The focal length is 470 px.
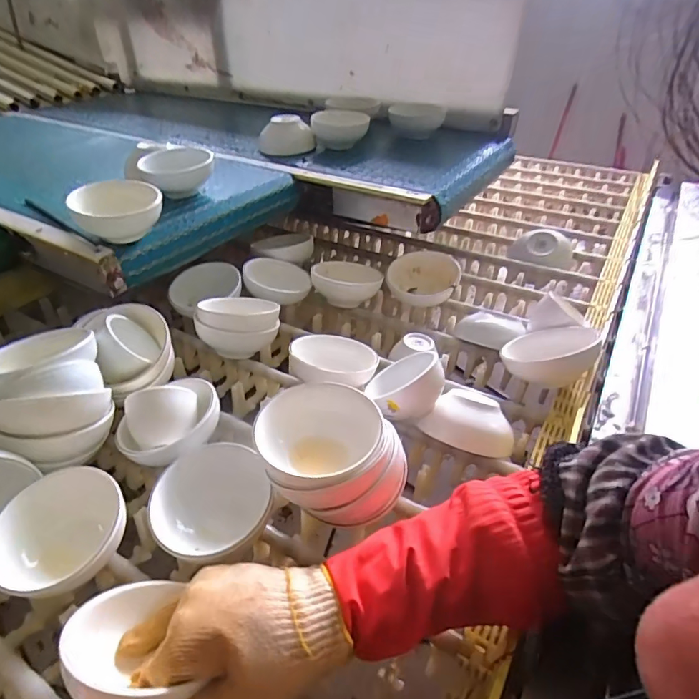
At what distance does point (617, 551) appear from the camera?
11.71 inches

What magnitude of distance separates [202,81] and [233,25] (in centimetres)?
18.4

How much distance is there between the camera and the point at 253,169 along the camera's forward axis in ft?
2.865

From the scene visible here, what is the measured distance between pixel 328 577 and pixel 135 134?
1.064m

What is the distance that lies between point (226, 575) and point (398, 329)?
0.518 meters

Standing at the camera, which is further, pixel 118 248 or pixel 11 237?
pixel 11 237

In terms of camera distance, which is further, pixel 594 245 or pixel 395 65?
pixel 395 65

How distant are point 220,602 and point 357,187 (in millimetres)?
682

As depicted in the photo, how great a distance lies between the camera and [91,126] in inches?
43.98

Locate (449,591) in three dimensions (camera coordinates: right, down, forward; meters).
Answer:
(0.067, 0.165, 0.317)

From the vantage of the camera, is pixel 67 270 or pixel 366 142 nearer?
pixel 67 270

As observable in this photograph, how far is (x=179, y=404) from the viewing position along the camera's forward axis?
1.622 feet

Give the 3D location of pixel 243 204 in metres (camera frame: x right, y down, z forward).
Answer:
(-0.176, -0.237, 0.779)

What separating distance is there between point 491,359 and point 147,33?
51.24 inches

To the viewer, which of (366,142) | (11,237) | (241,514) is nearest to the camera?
(241,514)

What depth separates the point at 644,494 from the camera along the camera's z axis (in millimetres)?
290

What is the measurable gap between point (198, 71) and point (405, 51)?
583 millimetres

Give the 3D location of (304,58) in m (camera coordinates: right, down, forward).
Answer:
(-0.122, -0.752, 1.266)

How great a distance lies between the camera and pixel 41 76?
144.2cm

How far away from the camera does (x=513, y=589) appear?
321mm

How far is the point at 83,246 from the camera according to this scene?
0.610 meters

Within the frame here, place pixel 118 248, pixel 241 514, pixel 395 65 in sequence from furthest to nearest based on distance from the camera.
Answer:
pixel 395 65 → pixel 118 248 → pixel 241 514

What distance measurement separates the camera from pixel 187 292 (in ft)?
2.474
